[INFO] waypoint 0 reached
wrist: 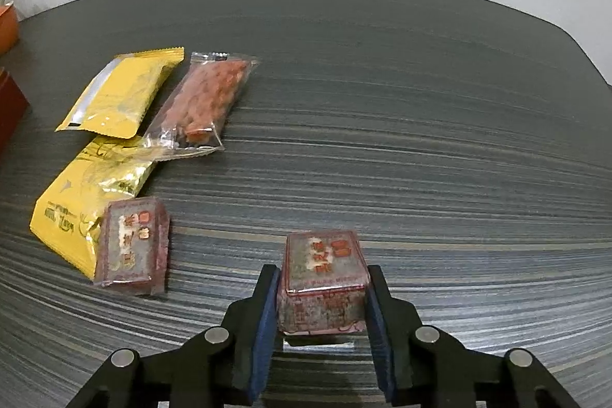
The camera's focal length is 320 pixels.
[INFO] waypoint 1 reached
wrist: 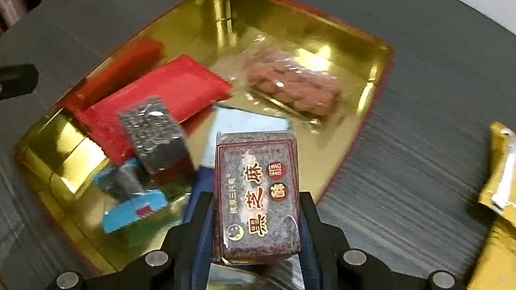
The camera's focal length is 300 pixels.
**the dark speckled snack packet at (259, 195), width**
To grasp the dark speckled snack packet at (259, 195), the gripper must open about 30 mm.

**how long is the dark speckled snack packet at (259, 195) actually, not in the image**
The object referred to as the dark speckled snack packet at (259, 195) is roughly 51 mm long.

